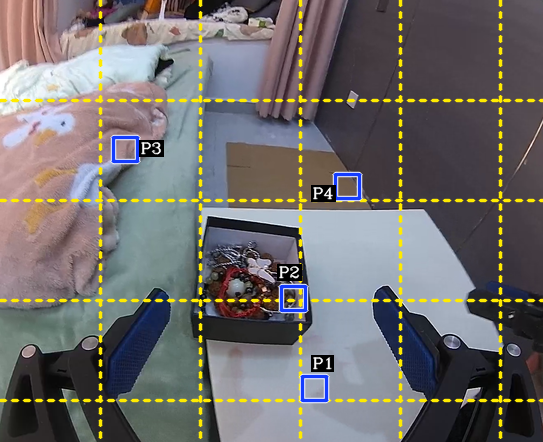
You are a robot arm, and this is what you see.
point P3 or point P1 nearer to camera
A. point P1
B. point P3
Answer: A. point P1
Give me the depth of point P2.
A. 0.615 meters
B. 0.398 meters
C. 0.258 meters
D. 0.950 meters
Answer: C. 0.258 meters
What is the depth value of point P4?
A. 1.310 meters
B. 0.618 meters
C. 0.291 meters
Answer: A. 1.310 meters
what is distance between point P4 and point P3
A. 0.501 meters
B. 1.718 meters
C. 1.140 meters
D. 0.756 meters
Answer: C. 1.140 meters
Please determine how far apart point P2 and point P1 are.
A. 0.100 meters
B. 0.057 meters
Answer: A. 0.100 meters
